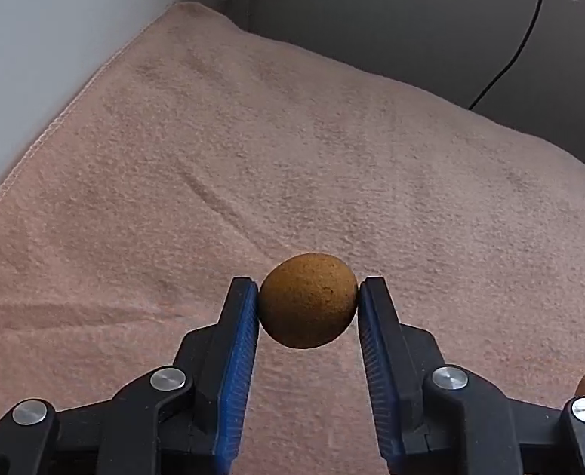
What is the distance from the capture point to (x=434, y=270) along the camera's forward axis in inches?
7.95

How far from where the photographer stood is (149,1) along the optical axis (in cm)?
23.7

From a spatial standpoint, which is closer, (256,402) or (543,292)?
(256,402)

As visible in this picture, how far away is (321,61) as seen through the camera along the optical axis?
279 millimetres

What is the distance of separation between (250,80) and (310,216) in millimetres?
95

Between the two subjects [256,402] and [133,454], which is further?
[256,402]

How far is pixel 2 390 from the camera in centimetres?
12.2

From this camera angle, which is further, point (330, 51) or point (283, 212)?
point (330, 51)

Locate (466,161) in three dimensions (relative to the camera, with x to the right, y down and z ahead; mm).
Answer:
(102, -43, 256)

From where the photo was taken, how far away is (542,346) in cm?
19.0

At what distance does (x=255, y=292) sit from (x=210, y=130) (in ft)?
0.399

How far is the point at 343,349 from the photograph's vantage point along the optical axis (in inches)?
6.67

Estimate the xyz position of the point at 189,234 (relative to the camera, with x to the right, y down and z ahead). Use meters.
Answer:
(-0.041, -0.001, 0.182)

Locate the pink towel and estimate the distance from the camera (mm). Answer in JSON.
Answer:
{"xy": [393, 185], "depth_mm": 229}

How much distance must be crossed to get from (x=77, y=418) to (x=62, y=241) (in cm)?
10.2

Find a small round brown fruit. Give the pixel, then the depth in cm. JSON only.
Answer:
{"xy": [307, 301], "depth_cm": 11.3}

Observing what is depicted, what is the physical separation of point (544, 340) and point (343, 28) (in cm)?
32.9

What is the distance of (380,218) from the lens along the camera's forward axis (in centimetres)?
21.2

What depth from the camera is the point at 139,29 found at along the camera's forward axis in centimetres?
24.1
